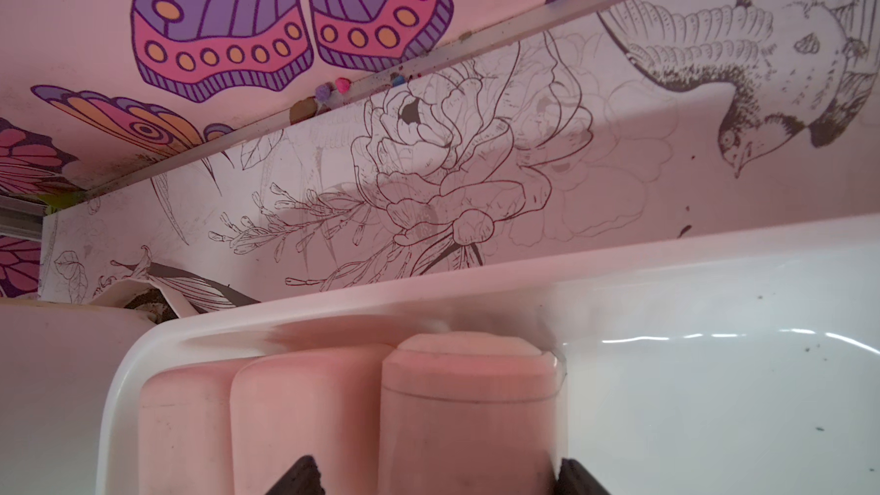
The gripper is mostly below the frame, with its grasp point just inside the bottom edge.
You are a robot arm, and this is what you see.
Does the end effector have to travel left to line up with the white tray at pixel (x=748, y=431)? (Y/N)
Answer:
N.
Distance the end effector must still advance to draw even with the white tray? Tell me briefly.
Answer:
About 1.1 inches.
